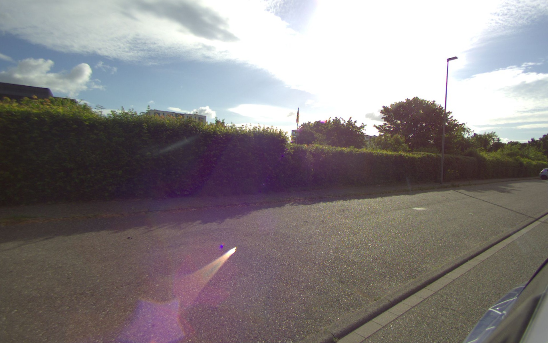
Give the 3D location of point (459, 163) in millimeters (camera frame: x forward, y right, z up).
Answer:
(23215, 15486, 332)

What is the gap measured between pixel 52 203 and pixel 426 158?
20.6 metres

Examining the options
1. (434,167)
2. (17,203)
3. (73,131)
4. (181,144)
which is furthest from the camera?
(434,167)

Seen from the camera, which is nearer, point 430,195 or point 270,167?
point 270,167

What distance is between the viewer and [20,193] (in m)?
6.42

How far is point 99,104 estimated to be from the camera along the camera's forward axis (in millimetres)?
7190

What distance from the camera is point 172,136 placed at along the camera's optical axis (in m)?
8.51

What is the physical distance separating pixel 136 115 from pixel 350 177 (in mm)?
10218

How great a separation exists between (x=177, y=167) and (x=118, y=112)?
7.05 ft

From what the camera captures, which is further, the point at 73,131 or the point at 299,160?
the point at 299,160

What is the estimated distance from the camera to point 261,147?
10559 mm

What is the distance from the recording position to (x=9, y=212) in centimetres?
553

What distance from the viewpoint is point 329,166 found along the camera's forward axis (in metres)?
13.3

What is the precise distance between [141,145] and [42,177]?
2.30 metres

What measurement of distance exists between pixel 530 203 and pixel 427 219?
7.90 meters

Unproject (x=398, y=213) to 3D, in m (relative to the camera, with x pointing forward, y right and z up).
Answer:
(8.02, 3.62, -1.25)

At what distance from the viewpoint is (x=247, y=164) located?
10279 millimetres

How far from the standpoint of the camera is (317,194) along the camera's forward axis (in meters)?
10.6

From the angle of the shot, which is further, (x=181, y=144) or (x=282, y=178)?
(x=282, y=178)

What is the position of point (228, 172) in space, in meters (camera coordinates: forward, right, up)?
(9.68, -1.43, -0.13)

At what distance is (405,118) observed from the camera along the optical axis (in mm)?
36539

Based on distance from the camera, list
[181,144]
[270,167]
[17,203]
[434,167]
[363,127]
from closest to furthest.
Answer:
[17,203] → [181,144] → [270,167] → [434,167] → [363,127]

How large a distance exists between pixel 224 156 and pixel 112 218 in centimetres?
420
